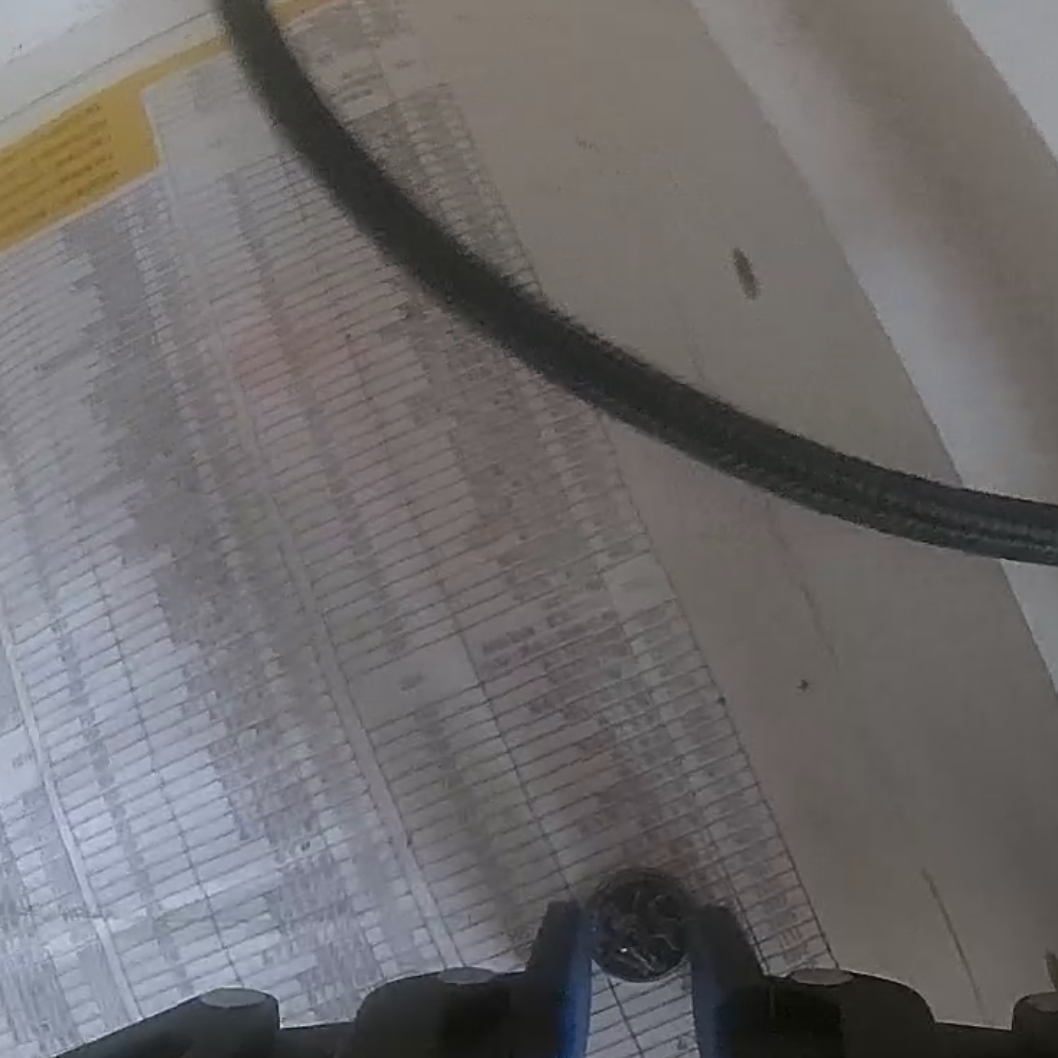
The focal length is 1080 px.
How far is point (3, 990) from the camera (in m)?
0.16
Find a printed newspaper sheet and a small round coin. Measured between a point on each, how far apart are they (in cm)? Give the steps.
Printed newspaper sheet: pixel (111, 660), depth ≈ 16.8 cm
Small round coin: pixel (640, 925), depth ≈ 16.1 cm
Gap in the image plane ≈ 9.8 cm
Depth gap = 16.8 - 16.1 = 0.7 cm
Total distance = √(gap in the image plane² + depth gap²) = √(9.8² + 0.7²) = 9.8 cm
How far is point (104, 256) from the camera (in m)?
0.18
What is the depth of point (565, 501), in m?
0.17
